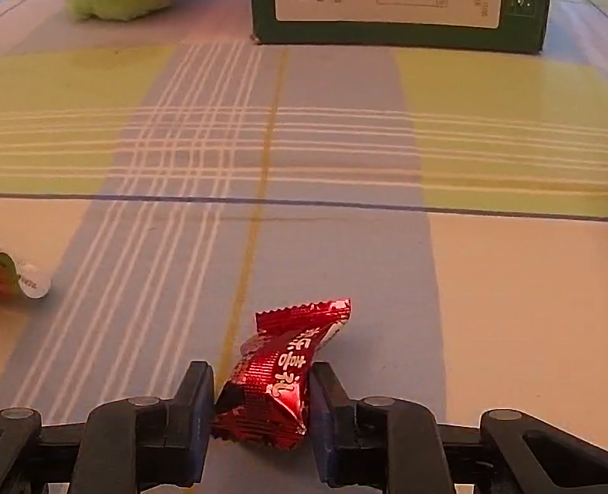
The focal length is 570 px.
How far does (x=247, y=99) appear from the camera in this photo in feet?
1.041

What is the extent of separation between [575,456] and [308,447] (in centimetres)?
9.6

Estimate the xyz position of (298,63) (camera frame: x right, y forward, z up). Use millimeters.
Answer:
(-2, 352, 115)

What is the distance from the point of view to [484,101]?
1.037ft

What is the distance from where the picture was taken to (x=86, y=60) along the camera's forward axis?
37.3 cm

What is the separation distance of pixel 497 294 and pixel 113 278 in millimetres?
145

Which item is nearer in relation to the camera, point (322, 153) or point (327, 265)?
point (327, 265)

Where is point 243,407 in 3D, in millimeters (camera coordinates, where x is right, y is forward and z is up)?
(-15, 140, -40)

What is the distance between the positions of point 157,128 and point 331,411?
0.227 metres

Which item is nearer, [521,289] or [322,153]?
[521,289]

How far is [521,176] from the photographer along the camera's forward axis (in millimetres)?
260

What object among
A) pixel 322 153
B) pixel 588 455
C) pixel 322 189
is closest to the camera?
pixel 588 455

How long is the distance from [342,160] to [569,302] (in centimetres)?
12.3

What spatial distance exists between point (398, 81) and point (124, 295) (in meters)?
0.211

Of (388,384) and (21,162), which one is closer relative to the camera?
(388,384)

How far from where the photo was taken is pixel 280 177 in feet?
0.856

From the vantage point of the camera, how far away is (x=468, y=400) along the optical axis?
0.173 m

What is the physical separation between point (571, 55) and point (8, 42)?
0.447 metres

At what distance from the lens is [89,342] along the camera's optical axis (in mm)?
190

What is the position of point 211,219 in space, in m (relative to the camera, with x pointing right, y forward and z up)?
(-0.039, 0.240, 0.011)

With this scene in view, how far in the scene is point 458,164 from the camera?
26.8 cm

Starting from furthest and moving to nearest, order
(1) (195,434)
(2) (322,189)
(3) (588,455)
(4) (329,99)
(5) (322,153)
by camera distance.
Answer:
(4) (329,99) → (5) (322,153) → (2) (322,189) → (1) (195,434) → (3) (588,455)

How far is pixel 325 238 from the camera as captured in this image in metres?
0.230
